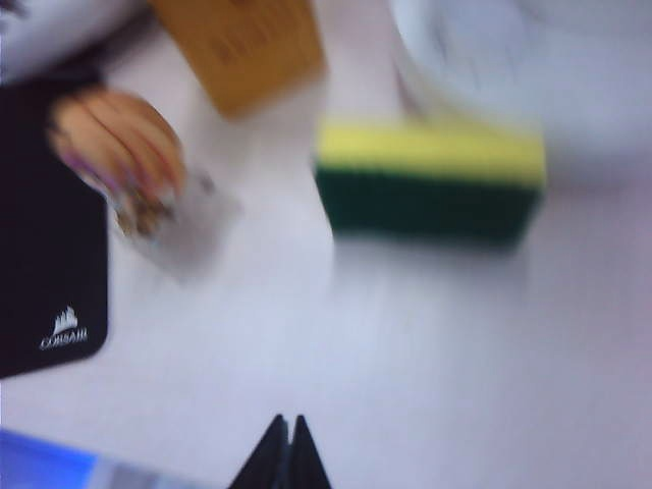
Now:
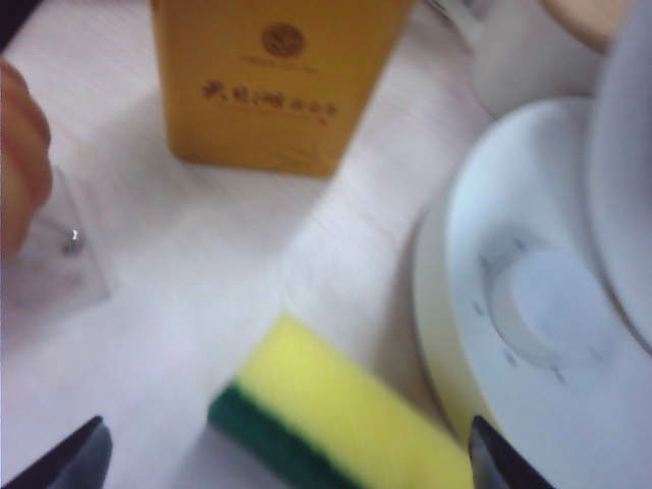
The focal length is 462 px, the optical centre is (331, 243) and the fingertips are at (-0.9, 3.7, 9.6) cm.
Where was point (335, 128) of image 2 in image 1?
[304, 32]
